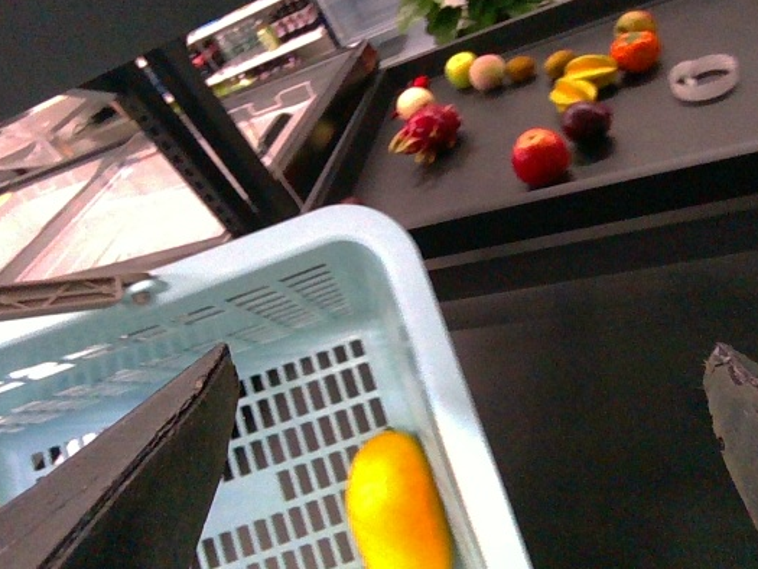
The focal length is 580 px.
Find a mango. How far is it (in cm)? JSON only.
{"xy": [397, 504], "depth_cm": 36.5}
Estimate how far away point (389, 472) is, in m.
0.375
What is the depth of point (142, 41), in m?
0.223
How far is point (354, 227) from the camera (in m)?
0.270
